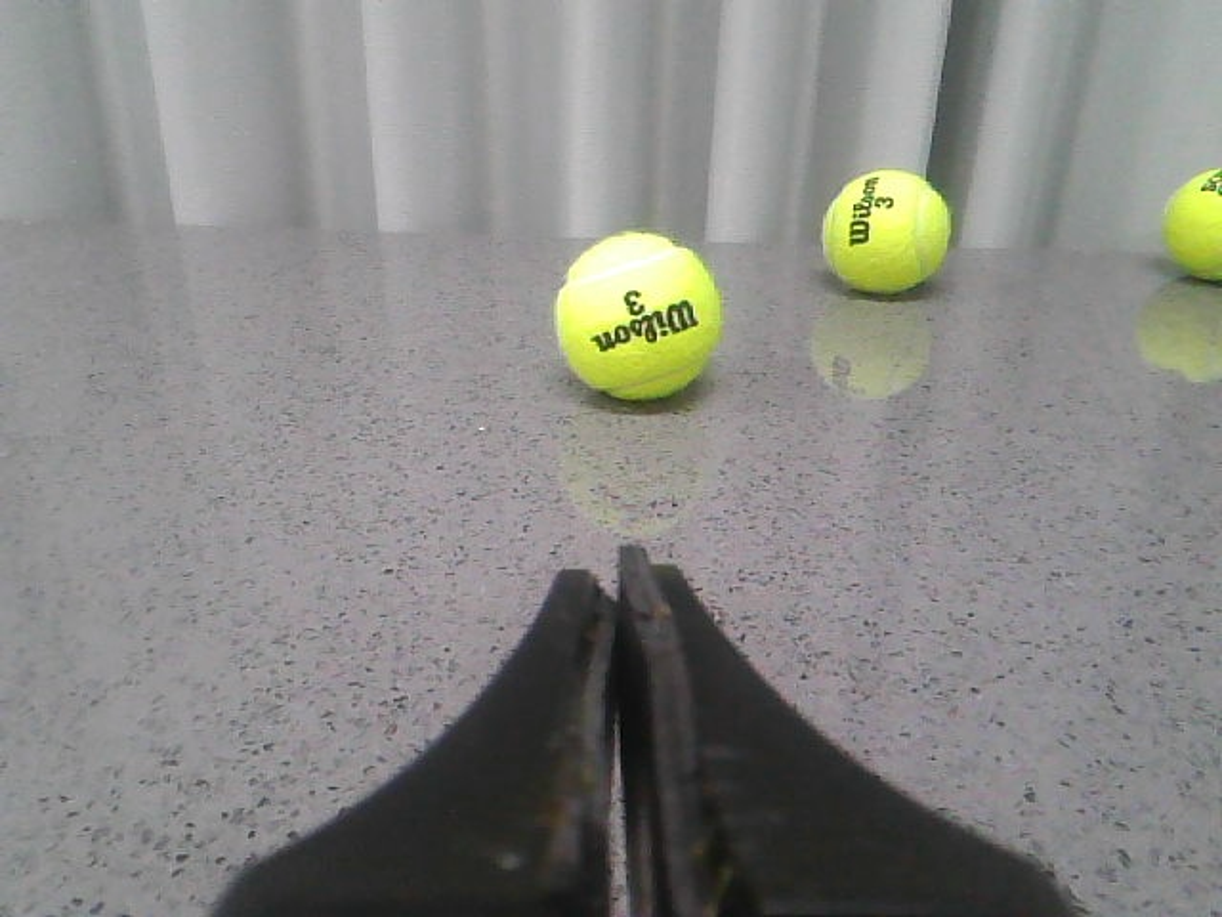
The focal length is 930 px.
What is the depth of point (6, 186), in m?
0.68
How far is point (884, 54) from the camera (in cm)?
60.9
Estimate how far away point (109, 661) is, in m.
0.24
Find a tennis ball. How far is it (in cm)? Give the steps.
Location: (638, 316)
Edge pixels: (554, 316), (722, 316)
Apparent size = 722 - 554 = 168 px
Real size ~ 6.8 cm
Depth = focal length * real size / apparent size = 930 * 6.8 / 168 = 37.6 cm
